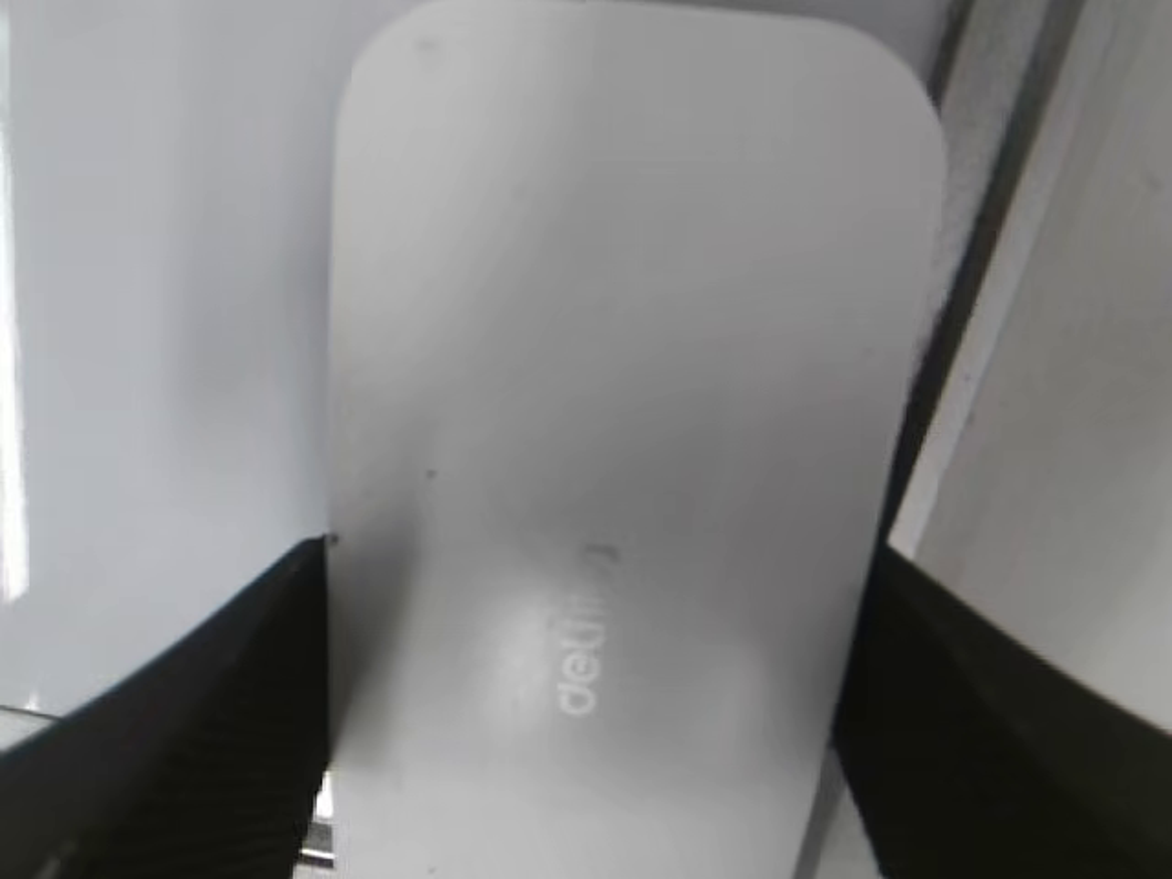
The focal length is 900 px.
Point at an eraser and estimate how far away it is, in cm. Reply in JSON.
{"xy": [614, 422], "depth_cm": 9.5}
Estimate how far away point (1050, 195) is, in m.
0.130
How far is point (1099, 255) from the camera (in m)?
0.133
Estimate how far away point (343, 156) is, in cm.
9.0
